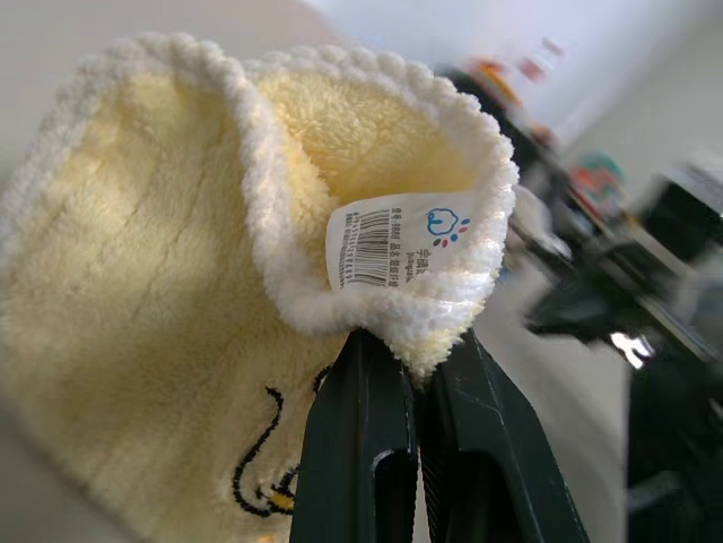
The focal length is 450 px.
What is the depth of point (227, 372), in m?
0.11
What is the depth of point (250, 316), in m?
0.11
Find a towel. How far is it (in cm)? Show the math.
Pixel: (174, 321)
Endpoints: (54, 461), (392, 54)
Size in the image = √((392 - 54)² + (461 - 54)²) = 529 px
Physical size ≈ 14.1 cm
Depth = focal length × physical size / size in the image = 450 × 14.1 / 529 = 12.0 cm
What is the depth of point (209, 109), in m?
0.11
